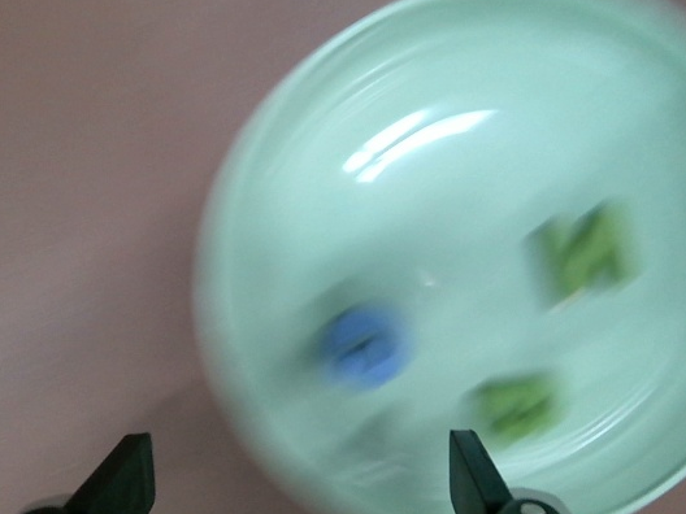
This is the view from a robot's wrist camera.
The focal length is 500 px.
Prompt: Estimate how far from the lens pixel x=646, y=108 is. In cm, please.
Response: The distance between the lens and pixel x=646, y=108 is 17.9 centimetres.

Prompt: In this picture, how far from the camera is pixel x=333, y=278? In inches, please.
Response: The depth of pixel x=333, y=278 is 7.6 inches.

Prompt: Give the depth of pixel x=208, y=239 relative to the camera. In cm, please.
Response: Looking through the camera, pixel x=208, y=239 is about 19.5 centimetres away.

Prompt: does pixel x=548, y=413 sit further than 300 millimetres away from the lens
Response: no

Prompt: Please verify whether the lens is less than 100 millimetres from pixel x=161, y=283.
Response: no

